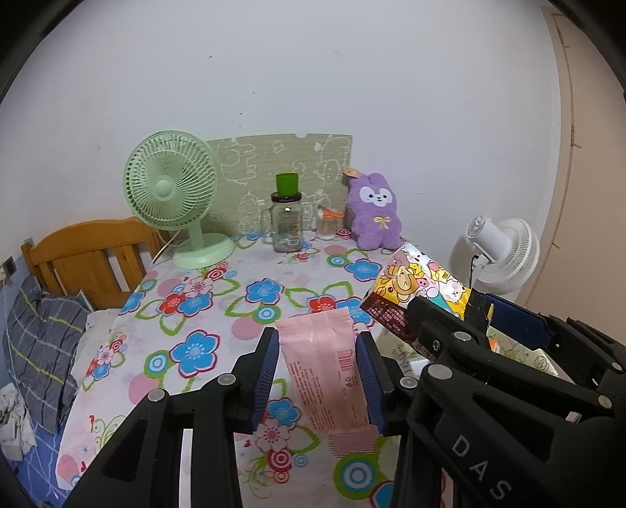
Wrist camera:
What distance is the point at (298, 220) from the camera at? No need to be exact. 554mm.
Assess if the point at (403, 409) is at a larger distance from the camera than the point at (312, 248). No.
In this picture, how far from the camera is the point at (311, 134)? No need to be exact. 571mm.
